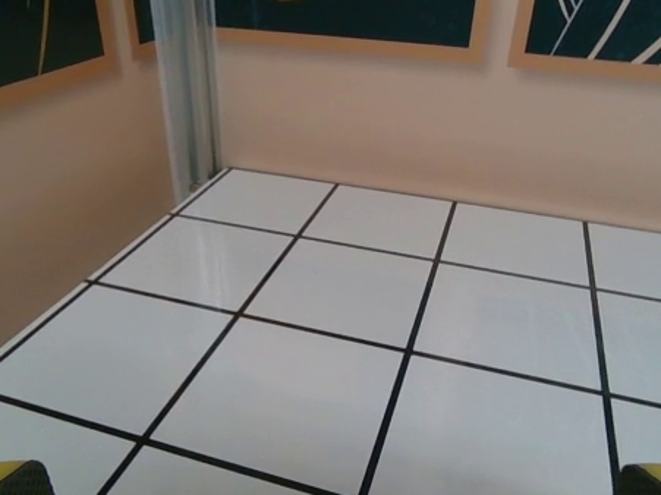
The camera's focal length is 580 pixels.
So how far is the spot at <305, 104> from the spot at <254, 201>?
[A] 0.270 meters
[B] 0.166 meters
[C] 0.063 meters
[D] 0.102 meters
[D] 0.102 meters
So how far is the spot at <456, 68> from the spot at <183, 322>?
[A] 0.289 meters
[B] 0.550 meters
[A] 0.289 meters
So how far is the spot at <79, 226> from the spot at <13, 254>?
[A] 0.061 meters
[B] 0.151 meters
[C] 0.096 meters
[A] 0.061 meters
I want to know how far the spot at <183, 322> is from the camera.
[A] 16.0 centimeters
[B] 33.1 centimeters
[B] 33.1 centimeters
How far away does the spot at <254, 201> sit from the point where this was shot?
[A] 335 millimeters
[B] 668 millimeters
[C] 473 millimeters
[C] 473 millimeters
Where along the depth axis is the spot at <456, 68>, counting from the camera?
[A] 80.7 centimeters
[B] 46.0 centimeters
[B] 46.0 centimeters
